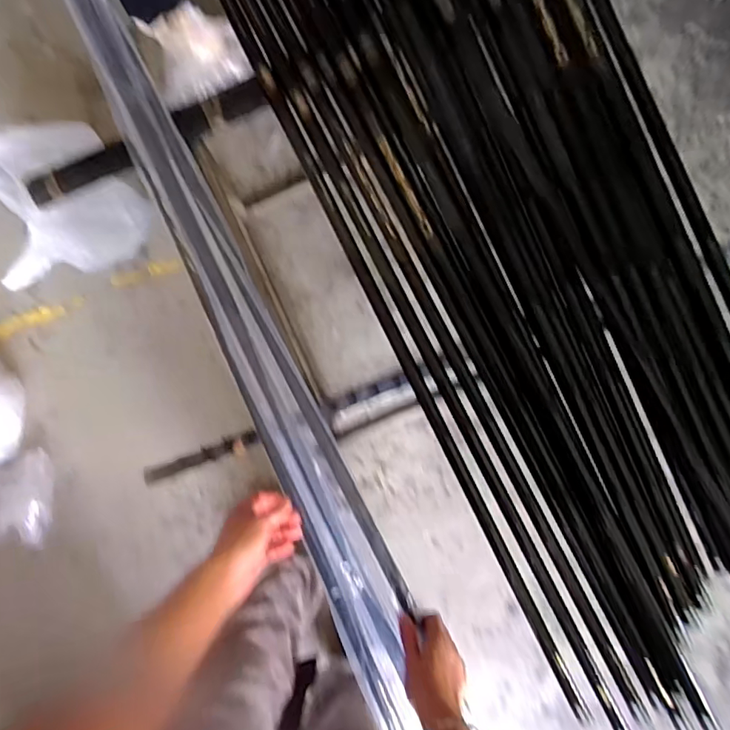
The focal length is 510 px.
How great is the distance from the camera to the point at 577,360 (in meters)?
0.67

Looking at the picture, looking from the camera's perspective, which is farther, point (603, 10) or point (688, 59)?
point (688, 59)

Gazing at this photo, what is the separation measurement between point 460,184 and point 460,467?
0.37m

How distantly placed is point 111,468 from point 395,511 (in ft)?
2.21

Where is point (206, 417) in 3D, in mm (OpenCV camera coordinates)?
(-368, 122, 1151)

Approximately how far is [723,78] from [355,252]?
1.10m

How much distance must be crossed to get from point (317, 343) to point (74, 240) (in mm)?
557

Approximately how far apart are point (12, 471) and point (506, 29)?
1.29 m

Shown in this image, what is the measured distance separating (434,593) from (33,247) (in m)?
1.12

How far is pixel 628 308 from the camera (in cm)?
66.4

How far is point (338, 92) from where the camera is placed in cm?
67.2

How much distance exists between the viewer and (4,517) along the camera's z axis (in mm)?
1104

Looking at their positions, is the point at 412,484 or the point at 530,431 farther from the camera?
the point at 412,484

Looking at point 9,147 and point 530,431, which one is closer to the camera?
point 530,431

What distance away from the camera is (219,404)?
45.19 inches

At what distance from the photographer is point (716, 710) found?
115.3 cm

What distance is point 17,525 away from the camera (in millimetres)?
1075

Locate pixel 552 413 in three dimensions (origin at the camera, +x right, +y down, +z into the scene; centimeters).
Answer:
(22.9, 6.0, 65.9)

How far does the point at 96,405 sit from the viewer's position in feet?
3.85

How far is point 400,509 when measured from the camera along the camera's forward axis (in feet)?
3.93

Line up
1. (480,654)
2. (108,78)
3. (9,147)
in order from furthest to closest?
(480,654) > (9,147) > (108,78)

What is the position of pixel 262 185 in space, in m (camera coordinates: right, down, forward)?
(-0.255, -0.439, 1.227)

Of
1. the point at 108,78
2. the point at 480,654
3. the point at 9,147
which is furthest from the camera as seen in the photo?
the point at 480,654
